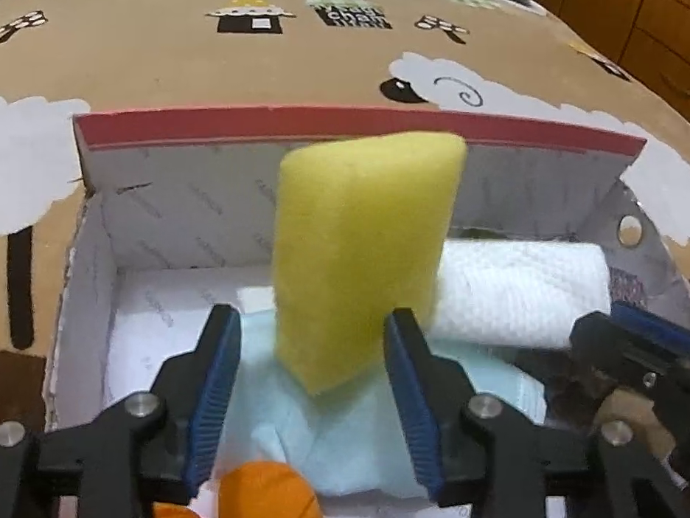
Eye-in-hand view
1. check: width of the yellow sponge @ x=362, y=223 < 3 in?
yep
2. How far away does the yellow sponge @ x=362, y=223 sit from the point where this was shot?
It's 4.3 in away.
